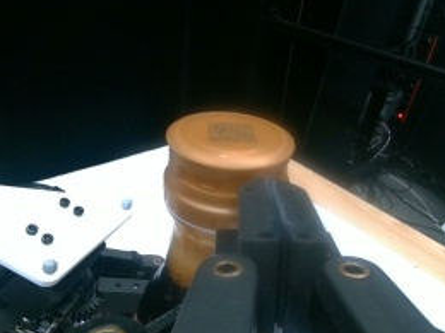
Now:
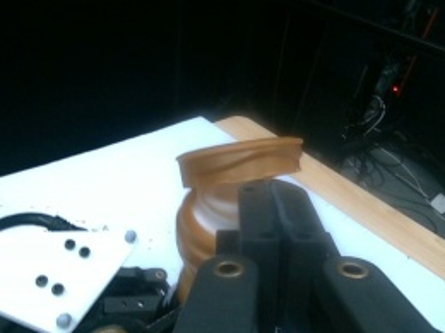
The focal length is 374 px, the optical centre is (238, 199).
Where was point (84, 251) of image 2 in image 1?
[78, 210]
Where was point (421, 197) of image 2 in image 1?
[432, 222]
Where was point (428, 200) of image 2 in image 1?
[439, 225]
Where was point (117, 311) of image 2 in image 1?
[111, 292]
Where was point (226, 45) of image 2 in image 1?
[233, 73]
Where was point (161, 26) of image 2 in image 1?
[170, 54]
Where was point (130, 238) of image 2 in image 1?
[126, 205]
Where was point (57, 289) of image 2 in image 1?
[46, 238]
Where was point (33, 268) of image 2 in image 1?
[25, 218]
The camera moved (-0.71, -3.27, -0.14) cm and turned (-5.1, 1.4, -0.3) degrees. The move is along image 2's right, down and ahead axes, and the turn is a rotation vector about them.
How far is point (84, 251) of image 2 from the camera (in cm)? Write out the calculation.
Match in image 1: (78, 210)
Lens distortion: small
Corrected for the turn = (78, 210) rotated by (5.1, -1.4, 0.3) degrees = (67, 176)
Shift in y = 176 - 251 = -75 px
Pixels from centre = 176 - 199 = -23 px
Depth = (focal length · move down - pixels from centre · move ahead) / shift = (374 · (-3.27) - (-23) · (-0.14)) / (-75) = (-1222.98 - 3.22) / (-75) = -1226.2 / (-75) = 16.3 cm
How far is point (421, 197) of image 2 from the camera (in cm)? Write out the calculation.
Match in image 1: (432, 222)
Lens distortion: small
Corrected for the turn = (432, 222) rotated by (5.1, -1.4, 0.3) degrees = (420, 190)
Shift in y = 190 - 197 = -7 px, too small to triangulate
Estimated depth ≈ 170.9 cm
